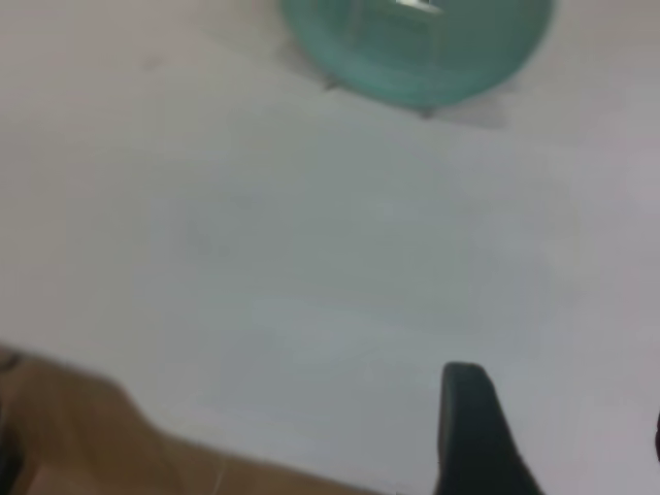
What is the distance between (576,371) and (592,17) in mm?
332

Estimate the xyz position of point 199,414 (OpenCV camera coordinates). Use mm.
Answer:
(-80, 104, 406)

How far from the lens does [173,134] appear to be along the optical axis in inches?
19.46

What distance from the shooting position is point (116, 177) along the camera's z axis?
47.5cm

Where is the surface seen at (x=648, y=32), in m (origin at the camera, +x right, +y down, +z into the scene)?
(0.290, -0.198, 0.566)

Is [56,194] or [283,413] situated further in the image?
[56,194]

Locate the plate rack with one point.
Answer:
(418, 9)

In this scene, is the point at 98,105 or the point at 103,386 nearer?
the point at 103,386

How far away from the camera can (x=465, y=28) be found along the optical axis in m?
0.502

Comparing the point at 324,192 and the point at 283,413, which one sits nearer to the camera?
the point at 283,413

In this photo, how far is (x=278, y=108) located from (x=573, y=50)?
265mm

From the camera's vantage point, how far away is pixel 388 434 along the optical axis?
408 millimetres

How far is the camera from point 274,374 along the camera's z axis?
1.376 feet

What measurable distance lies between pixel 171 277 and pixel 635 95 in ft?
1.349

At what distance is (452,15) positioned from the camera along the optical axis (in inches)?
19.88

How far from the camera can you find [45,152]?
481mm

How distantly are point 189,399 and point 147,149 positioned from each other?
7.82 inches

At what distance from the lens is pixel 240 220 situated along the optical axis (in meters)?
0.466
